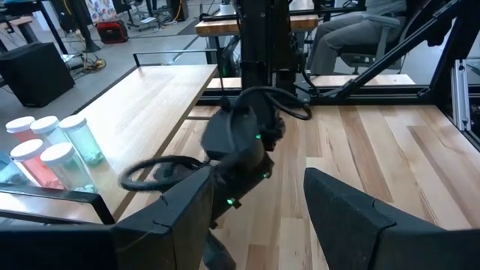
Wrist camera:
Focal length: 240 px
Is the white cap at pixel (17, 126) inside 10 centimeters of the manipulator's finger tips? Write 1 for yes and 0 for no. 0
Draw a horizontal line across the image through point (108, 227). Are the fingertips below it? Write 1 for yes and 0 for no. 0
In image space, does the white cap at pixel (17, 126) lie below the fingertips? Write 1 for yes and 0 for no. 0
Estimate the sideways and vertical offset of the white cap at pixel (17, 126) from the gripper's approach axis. left by 26.2 centimeters and down by 2.6 centimeters
